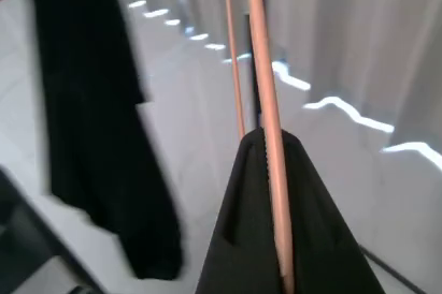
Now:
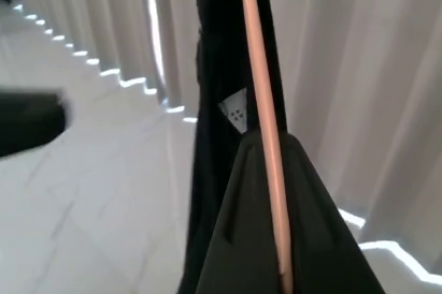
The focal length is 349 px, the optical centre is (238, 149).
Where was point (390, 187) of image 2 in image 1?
[416, 88]
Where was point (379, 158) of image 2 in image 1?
[404, 60]
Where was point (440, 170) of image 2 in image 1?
out of view
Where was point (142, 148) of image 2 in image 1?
[170, 75]
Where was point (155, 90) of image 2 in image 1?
[178, 21]
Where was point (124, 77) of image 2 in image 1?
[146, 9]
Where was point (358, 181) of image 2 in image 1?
[384, 88]
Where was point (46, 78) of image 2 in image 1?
hidden
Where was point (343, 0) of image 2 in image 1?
out of view
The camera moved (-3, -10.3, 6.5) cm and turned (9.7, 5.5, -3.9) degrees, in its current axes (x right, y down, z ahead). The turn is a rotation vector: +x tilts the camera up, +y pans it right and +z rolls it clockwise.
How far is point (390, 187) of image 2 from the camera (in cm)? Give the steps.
Same point in image 1: (416, 88)
Lens distortion: small
Corrected for the turn = (416, 88) rotated by (-9.7, -5.5, 3.9) degrees = (375, 159)
Parallax in y = 159 − 187 = -28 px
Pixels from centre = 159 − 149 = 10 px
Depth = (focal length × move down − pixels from centre × move ahead) / parallax = (349 × (-10.3) − 10 × 6.5) / (-28) = (-3594.7 − 65) / (-28) = -3659.7 / (-28) = 130.7 cm
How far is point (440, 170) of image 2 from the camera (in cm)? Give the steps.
Same point in image 1: out of view, so can't triangulate
Depth ≈ 118.4 cm
